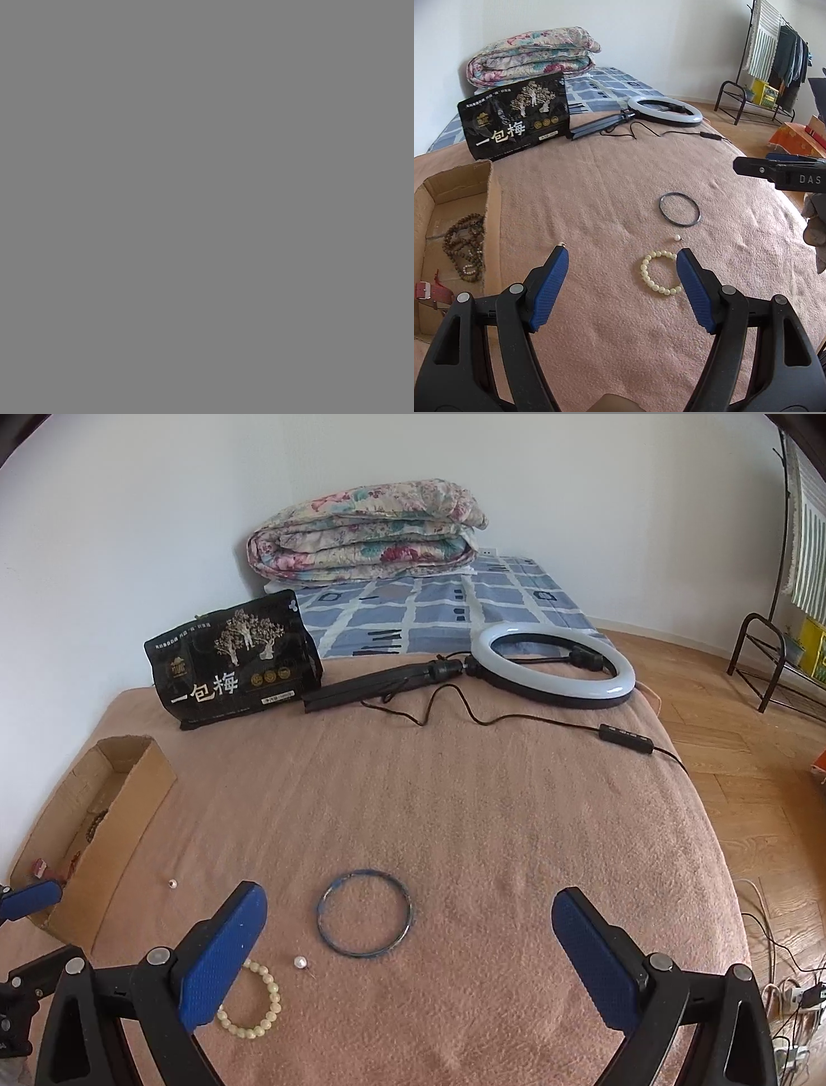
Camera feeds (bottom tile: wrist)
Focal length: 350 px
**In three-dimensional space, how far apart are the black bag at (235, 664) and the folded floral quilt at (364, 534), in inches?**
Roughly 29.1 inches.

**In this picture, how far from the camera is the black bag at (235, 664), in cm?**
Roughly 40.5 centimeters.

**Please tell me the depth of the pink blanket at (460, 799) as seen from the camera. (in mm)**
Roughly 303 millimeters.

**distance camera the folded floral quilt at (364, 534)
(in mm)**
Roughly 901 millimeters.

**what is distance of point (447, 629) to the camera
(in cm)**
Roughly 62.6 centimeters.

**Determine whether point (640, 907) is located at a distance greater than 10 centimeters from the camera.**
Yes.

